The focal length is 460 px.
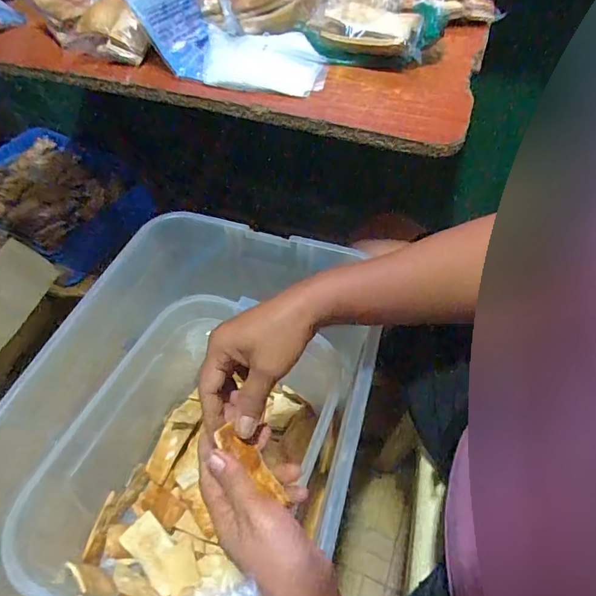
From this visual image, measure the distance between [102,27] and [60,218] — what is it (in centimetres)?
89.3

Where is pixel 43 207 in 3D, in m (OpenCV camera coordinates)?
(-0.730, -0.264, 1.289)

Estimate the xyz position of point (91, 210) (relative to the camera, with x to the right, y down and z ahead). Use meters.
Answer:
(-0.589, -0.255, 1.287)

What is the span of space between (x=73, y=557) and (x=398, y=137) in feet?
1.870

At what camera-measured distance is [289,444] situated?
1.945 feet

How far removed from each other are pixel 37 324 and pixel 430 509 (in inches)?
37.43

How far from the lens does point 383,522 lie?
874 mm

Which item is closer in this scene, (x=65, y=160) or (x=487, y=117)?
(x=487, y=117)

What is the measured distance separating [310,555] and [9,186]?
1.395m

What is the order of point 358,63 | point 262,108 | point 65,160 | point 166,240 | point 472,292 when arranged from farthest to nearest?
point 65,160, point 166,240, point 358,63, point 262,108, point 472,292

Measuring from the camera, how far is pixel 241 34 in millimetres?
503

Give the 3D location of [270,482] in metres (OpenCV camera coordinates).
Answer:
(-0.022, 0.144, 0.386)

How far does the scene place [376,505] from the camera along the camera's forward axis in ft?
2.892

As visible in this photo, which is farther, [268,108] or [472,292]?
[268,108]

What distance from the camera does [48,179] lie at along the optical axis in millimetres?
1359

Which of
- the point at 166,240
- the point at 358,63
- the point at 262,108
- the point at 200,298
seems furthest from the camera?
the point at 166,240

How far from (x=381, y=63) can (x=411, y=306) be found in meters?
0.289

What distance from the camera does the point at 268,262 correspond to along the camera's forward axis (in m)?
0.650

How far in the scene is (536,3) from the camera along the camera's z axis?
1.904 ft

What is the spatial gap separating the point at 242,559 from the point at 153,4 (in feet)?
1.687

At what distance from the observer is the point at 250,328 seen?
0.370 metres

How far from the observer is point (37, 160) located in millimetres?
1386

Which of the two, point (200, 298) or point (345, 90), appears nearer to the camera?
point (345, 90)
